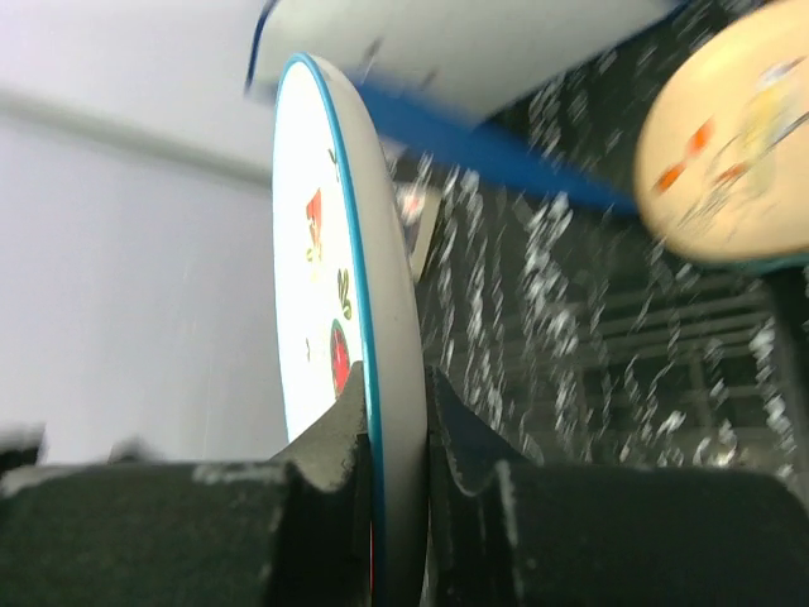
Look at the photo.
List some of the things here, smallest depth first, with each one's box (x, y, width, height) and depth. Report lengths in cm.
beige plate: [636, 0, 173, 263], 39.8 cm
dark dish rack: [394, 0, 415, 503], 51.5 cm

